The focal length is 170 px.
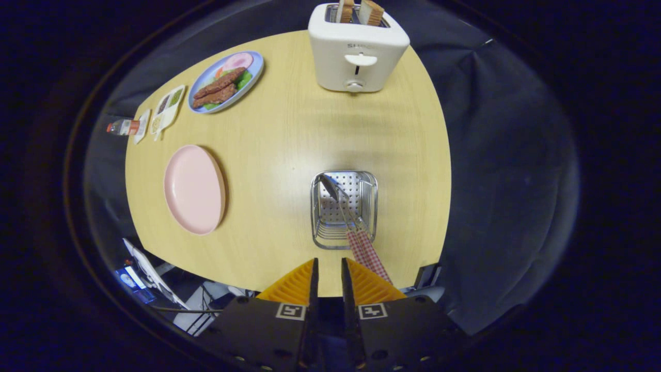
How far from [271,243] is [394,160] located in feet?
0.955

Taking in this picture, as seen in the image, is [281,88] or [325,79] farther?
[281,88]

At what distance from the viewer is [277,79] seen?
0.833ft

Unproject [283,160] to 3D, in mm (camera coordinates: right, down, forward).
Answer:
(-91, -57, 278)

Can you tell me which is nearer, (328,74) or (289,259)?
(328,74)

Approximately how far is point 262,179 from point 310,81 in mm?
238

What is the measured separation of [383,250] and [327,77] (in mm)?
367

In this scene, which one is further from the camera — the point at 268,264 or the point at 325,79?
the point at 268,264

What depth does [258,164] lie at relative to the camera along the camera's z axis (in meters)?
0.277

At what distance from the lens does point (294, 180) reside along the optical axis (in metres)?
0.281

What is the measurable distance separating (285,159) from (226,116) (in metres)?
0.186

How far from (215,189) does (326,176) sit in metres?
0.228

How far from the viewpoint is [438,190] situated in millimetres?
286

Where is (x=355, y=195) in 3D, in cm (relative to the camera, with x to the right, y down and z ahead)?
(3.4, 1.2, 27.9)

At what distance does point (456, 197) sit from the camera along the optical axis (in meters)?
0.677

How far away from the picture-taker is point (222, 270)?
0.976 feet

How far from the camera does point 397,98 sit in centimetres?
26.8

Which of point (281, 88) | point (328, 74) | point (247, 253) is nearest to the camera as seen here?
point (328, 74)

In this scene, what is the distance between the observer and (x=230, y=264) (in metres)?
0.295

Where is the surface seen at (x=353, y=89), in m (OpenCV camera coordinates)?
(0.031, -0.194, 0.234)

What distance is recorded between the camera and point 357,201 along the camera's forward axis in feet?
0.920

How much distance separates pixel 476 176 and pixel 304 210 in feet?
2.434

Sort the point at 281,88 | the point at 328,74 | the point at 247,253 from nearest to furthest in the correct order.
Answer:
the point at 328,74 < the point at 281,88 < the point at 247,253
